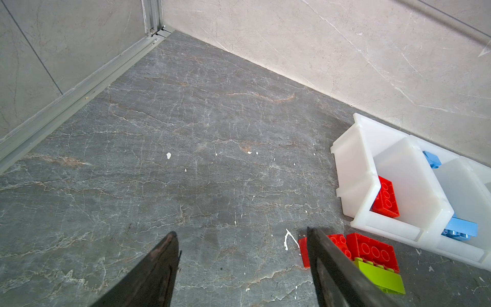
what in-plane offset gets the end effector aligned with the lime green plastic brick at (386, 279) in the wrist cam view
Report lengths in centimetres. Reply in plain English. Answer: Roughly 18.0 cm right and 15.3 cm down.
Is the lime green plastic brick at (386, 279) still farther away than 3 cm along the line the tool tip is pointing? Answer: Yes.
